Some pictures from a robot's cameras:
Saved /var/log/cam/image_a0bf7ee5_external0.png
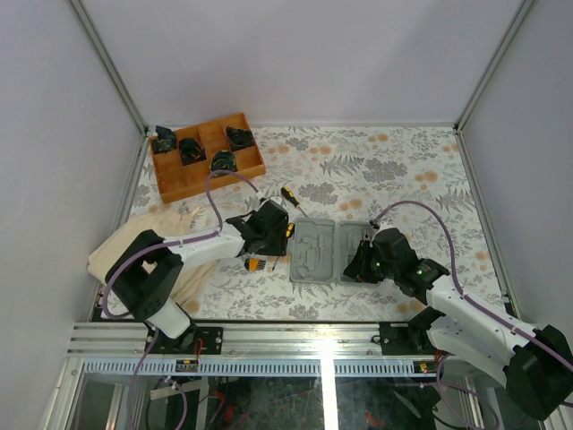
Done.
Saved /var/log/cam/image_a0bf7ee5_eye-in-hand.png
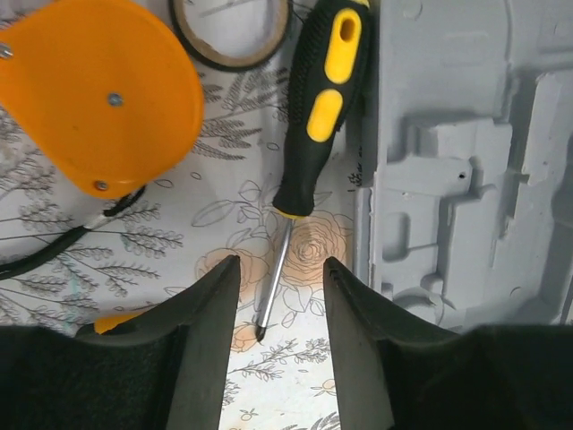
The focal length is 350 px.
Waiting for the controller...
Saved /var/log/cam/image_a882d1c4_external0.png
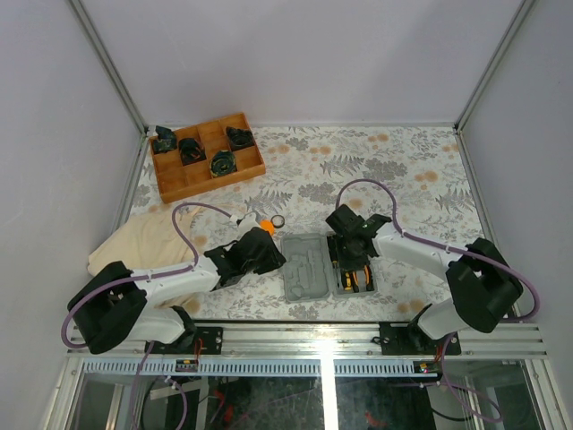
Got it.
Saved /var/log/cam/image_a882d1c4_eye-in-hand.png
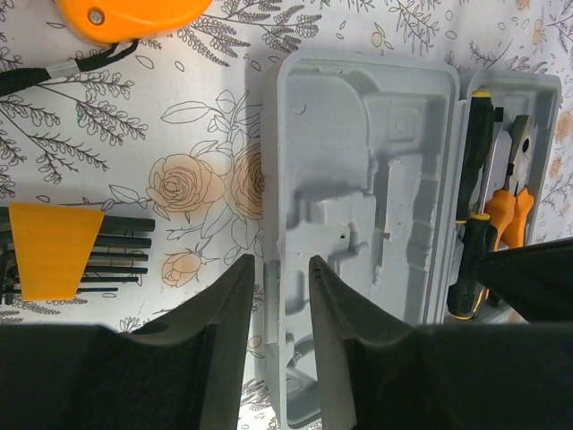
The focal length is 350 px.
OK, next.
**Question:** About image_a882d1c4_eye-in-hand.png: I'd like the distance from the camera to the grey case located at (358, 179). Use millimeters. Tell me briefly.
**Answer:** Depth: 194 mm.

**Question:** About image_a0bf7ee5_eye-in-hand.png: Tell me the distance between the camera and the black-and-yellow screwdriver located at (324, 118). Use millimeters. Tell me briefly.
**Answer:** Around 125 mm.

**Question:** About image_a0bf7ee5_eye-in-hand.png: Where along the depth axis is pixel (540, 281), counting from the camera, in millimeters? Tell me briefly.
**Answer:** It's 200 mm away.

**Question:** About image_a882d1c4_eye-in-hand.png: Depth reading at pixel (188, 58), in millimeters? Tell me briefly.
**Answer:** 141 mm.

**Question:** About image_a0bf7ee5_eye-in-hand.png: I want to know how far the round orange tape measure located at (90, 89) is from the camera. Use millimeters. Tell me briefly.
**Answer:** Estimated at 108 mm.

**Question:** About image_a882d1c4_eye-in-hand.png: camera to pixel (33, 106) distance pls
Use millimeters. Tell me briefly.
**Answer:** The depth is 119 mm.

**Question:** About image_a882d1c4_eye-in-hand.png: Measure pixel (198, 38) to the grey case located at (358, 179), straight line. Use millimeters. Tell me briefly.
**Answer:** About 106 mm apart.

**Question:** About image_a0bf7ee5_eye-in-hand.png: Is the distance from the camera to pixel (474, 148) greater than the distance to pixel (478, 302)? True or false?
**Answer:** false

